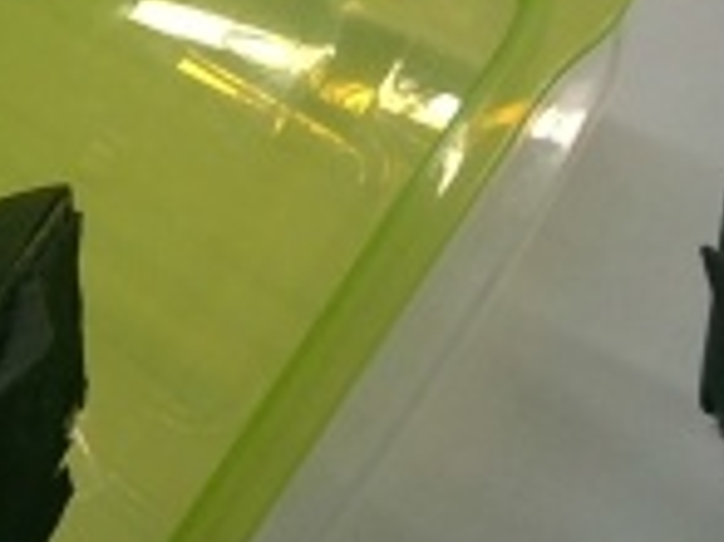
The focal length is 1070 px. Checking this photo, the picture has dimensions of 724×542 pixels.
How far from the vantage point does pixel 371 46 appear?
0.171m

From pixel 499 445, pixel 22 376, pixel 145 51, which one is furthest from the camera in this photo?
pixel 145 51

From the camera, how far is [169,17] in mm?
183

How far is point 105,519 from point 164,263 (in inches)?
1.59

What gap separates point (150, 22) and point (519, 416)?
9.2cm

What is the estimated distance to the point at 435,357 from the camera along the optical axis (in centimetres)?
15.8

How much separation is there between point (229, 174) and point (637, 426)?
0.240ft

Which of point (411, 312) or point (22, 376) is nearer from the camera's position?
point (22, 376)

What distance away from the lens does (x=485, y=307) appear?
158mm

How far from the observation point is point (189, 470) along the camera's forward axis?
16.2 cm

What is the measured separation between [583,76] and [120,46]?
8.0 cm

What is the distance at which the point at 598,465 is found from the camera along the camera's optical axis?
0.488ft

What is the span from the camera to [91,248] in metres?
0.176

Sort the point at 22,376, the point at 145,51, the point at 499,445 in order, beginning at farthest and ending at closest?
the point at 145,51
the point at 499,445
the point at 22,376

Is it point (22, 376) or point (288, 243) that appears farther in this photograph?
point (288, 243)

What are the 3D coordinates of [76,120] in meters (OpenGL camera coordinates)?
(-0.050, 0.026, -0.183)

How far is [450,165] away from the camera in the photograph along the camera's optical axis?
159 millimetres

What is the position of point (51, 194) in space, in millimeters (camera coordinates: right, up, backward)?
(-28, 7, -94)

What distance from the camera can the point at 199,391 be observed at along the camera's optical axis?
16.5 cm

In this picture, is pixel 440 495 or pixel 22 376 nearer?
pixel 22 376

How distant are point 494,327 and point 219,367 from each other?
1.66 inches

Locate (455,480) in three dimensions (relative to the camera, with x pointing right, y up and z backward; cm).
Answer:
(1.3, -2.9, -15.3)

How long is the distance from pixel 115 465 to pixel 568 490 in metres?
0.068
